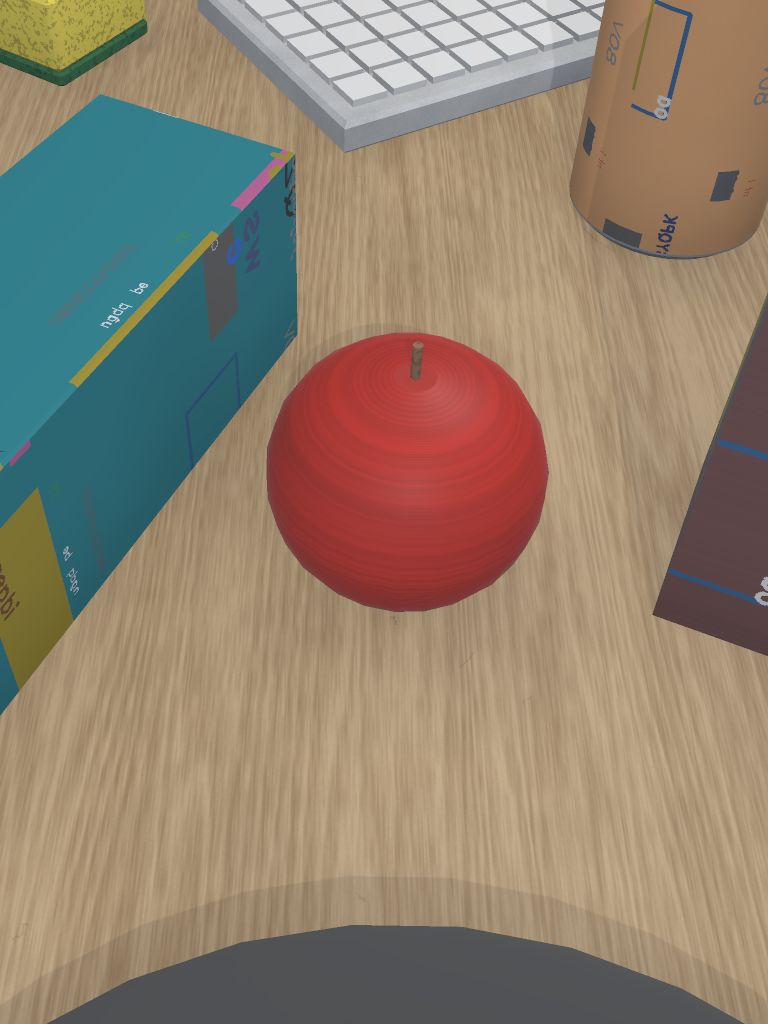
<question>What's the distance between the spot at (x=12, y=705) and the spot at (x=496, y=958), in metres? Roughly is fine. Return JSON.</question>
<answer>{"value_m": 0.14}</answer>
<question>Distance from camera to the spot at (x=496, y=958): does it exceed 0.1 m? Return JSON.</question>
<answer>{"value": true}</answer>
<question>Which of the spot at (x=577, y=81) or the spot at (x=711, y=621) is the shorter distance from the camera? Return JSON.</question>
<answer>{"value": "spot at (x=711, y=621)"}</answer>
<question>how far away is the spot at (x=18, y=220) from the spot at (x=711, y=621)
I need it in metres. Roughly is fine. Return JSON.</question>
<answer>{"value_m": 0.22}</answer>
